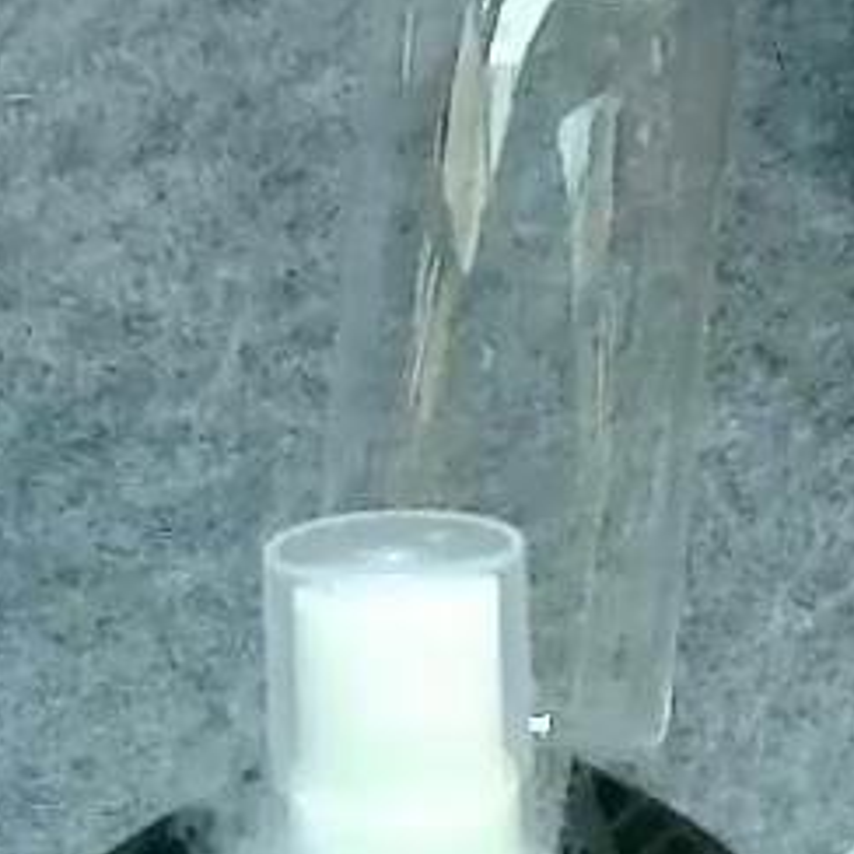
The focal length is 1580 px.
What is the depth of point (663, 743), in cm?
19.9
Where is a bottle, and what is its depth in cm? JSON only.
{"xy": [551, 75], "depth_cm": 20.0}
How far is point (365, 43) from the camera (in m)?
0.20
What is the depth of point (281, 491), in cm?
20.4
